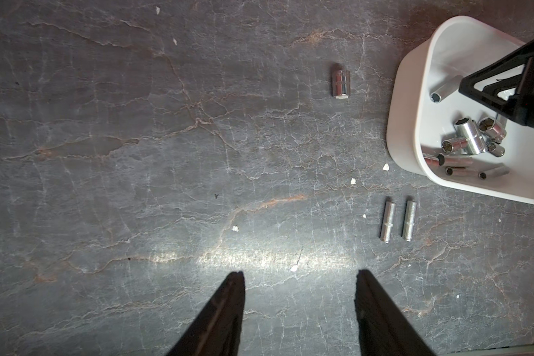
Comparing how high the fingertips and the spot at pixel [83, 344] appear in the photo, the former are higher.
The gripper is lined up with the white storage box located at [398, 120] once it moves 11 centimetres to the right and 0 centimetres up.
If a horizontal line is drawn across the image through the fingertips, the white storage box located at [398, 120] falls above it.
